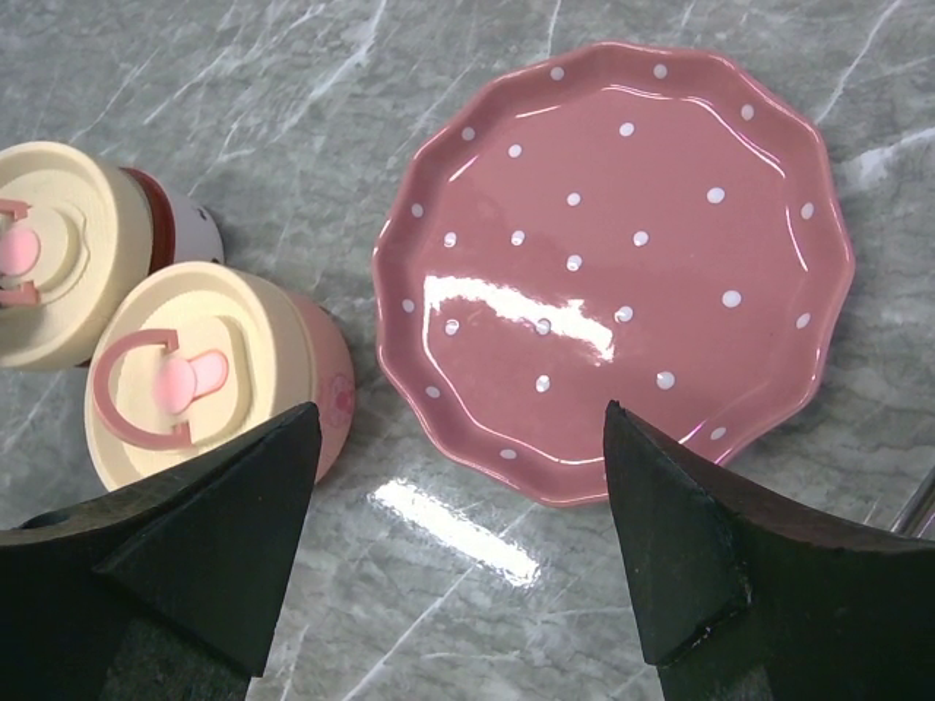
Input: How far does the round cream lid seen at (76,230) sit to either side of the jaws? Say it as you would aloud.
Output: nineteen centimetres left
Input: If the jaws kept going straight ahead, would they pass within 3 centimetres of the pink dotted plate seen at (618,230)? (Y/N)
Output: N
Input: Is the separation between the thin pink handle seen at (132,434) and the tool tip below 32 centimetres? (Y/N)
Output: Y
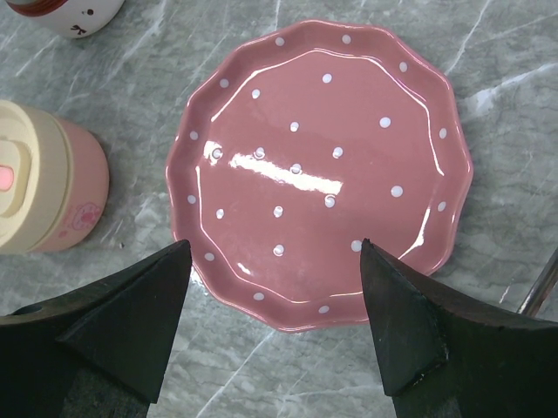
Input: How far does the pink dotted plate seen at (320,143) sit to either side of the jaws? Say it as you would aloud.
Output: three centimetres right
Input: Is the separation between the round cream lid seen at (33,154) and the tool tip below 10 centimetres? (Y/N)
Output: N
